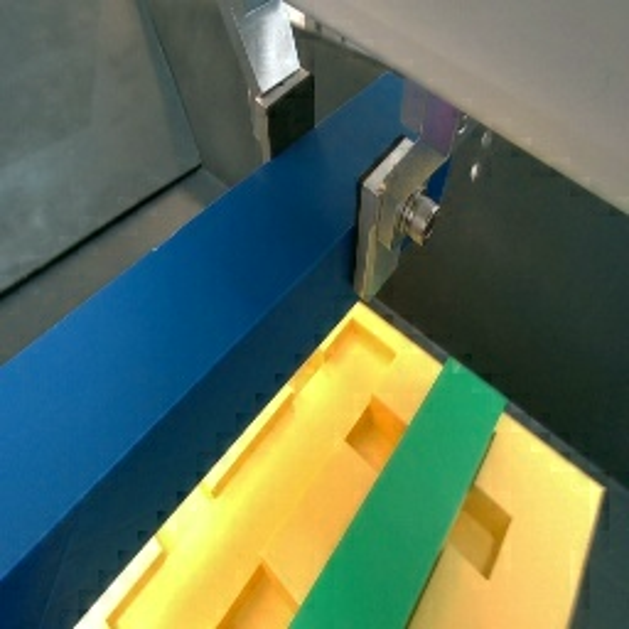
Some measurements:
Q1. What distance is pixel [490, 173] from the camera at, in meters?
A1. 0.274 m

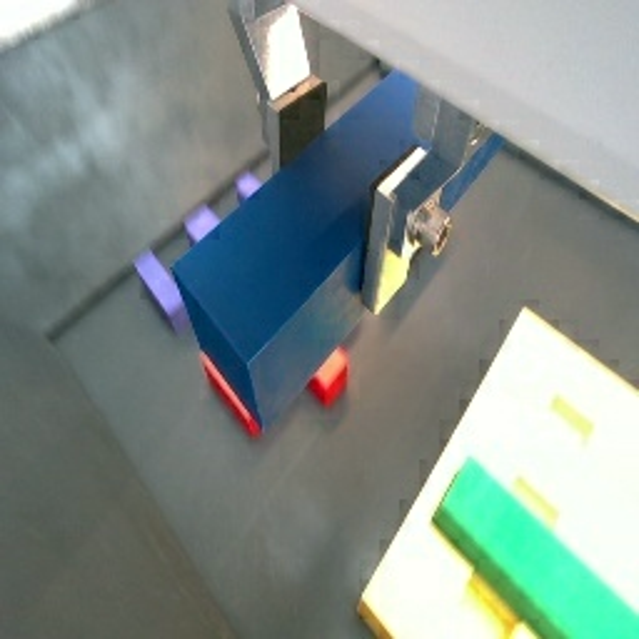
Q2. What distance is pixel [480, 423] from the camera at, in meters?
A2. 0.302 m

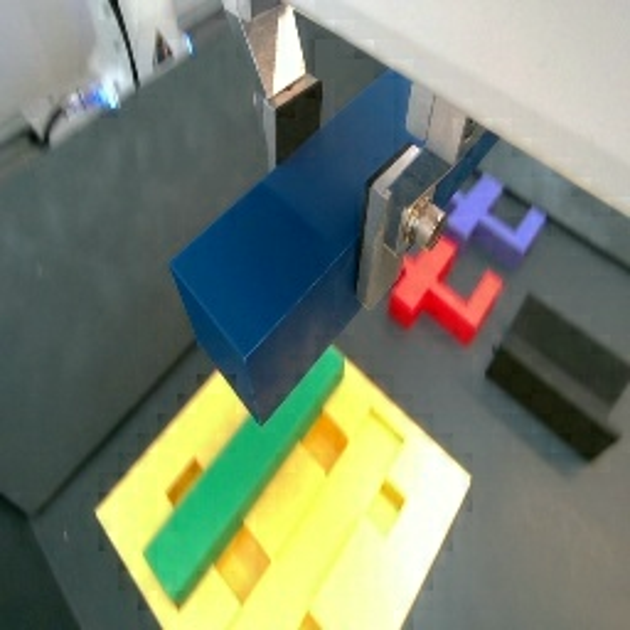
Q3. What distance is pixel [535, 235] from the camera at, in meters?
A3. 0.500 m

